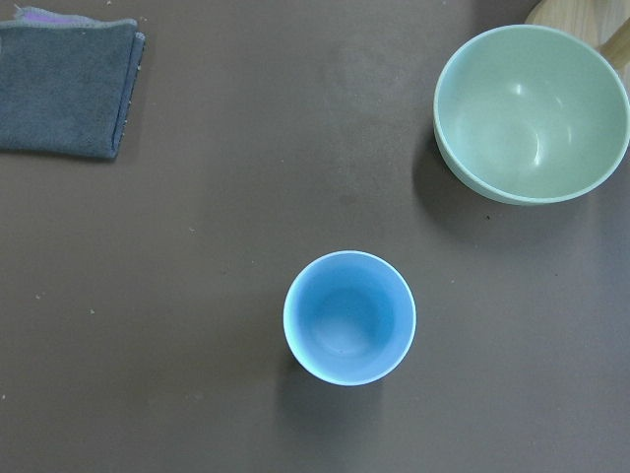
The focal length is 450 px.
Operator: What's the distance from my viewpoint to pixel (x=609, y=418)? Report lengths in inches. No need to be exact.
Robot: The camera is separated from pixel (x=609, y=418) by 13 inches.
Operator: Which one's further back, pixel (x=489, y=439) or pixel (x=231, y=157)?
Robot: Of the two, pixel (x=489, y=439) and pixel (x=231, y=157), the farther is pixel (x=231, y=157).
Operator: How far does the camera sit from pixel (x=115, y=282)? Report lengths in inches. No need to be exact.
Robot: In this image, the depth of pixel (x=115, y=282) is roughly 14 inches.
